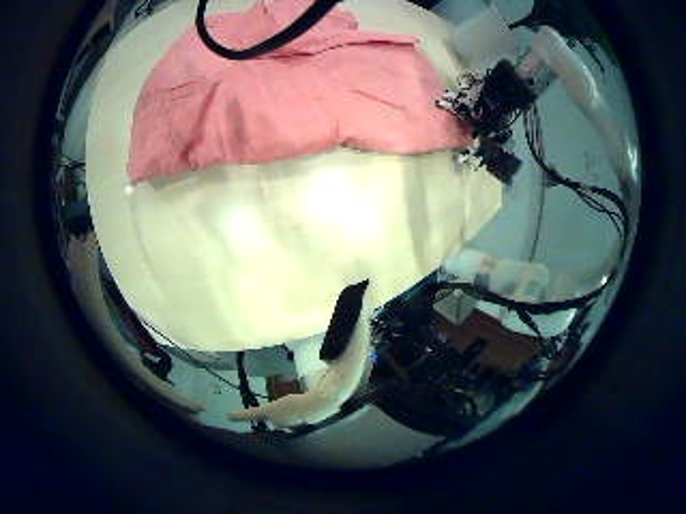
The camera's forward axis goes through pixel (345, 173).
Which one is closer up, the spot at pixel 314,97 or the spot at pixel 311,313? Tell me briefly.
The spot at pixel 314,97, by the look of it.
Which one is closer up, the spot at pixel 363,258 or the spot at pixel 309,138? Tell me briefly.
The spot at pixel 309,138, by the look of it.
Which one is closer up, the spot at pixel 221,296 or the spot at pixel 393,54? Tell me briefly.
The spot at pixel 221,296, by the look of it.
The spot at pixel 202,232 is less than 0.07 meters from camera, true? Write 1 for yes and 0 for no.
0
